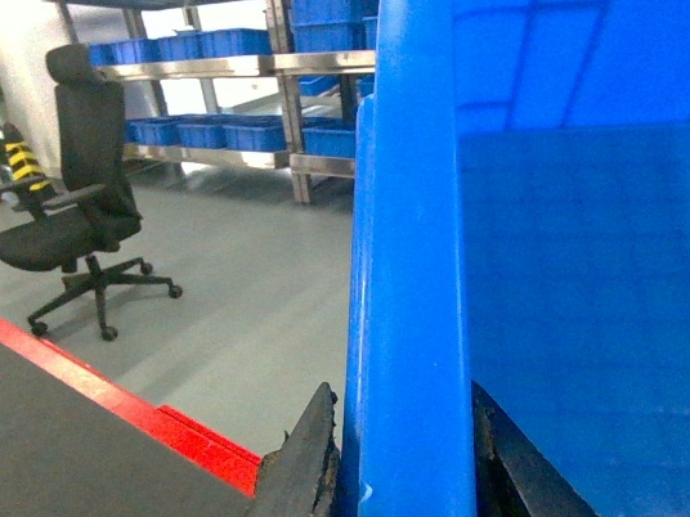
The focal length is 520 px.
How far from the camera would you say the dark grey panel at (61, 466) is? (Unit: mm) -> 491 millimeters
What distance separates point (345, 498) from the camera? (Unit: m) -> 0.078 meters
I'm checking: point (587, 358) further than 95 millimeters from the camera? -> Yes
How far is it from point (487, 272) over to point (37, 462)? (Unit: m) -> 0.486 meters
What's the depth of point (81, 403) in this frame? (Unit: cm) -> 56.8 centimeters
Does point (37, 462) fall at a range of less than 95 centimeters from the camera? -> Yes
